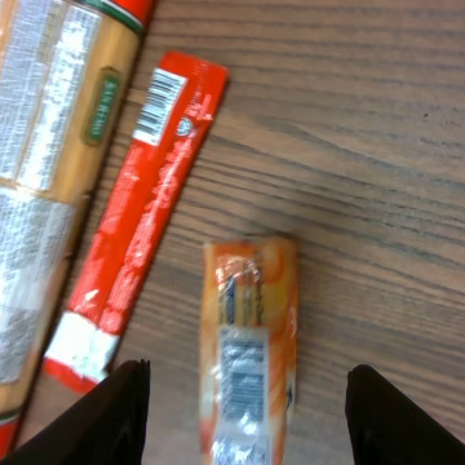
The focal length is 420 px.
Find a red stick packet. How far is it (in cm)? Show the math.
Location: (186, 85)
Endpoints: (72, 387), (197, 60)
Apparent size = √((197 - 72)² + (387 - 60)²) = 350 px
Real size ≈ 15.6 cm
Depth = focal length · real size / apparent size = 420 · 15.6 / 350 = 18.7 cm
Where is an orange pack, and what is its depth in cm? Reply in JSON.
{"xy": [249, 278], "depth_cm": 12.7}
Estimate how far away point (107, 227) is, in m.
0.183
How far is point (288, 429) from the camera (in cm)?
17.6
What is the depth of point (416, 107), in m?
0.171
